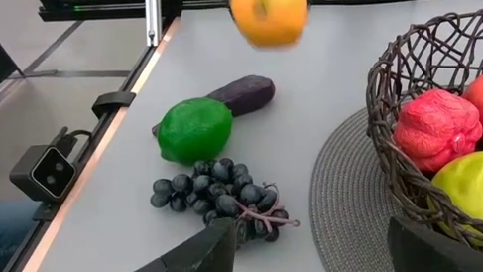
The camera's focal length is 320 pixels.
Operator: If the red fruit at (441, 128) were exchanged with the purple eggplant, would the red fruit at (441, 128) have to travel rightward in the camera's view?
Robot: no
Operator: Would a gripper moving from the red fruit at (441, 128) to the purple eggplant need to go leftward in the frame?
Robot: yes
